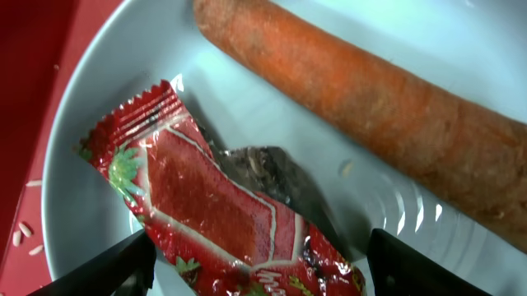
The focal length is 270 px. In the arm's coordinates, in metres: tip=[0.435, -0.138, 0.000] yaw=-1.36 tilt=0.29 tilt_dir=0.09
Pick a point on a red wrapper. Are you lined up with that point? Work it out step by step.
Red wrapper: at (215, 205)
Going straight down, the gripper lands at: (261, 243)
Gap right in the image ≈ -0.014 m
Gap up in the image ≈ 0.019 m
Image right, in the arm's axes = (cos(yaw), sin(yaw)) = (cos(-1.36), sin(-1.36)) = (0.209, -0.978)
Image up, in the arm's axes = (-sin(yaw), cos(yaw)) = (0.978, 0.209)
Move = gap right · image right + gap up · image up = -0.014 · (0.209, -0.978) + 0.019 · (0.978, 0.209) = (0.016, 0.018) m
Target = tip + move = (0.435, -0.138) + (0.016, 0.018) = (0.451, -0.120) m
Distance to move = √(0.016² + 0.018²) = 0.024 m
Lined up (within 0.02 m)? 0.024 ≥ 0.02, so no
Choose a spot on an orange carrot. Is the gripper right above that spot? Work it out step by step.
Orange carrot: at (371, 107)
Going straight down, the gripper lands at: (261, 243)
Gap right in the image ≈ 0.027 m
Gap up in the image ≈ 0.048 m
Image right, in the arm's axes = (cos(yaw), sin(yaw)) = (cos(-1.36), sin(-1.36)) = (0.209, -0.978)
Image up, in the arm's axes = (-sin(yaw), cos(yaw)) = (0.978, 0.209)
Move = gap right · image right + gap up · image up = 0.027 · (0.209, -0.978) + 0.048 · (0.978, 0.209) = (0.053, -0.016) m
Target = tip + move = (0.435, -0.138) + (0.053, -0.016) = (0.488, -0.154) m
Distance to move = √(0.053² + (-0.016)²) = 0.055 m
Lined up (within 0.02 m)? 0.055 ≥ 0.02, so no
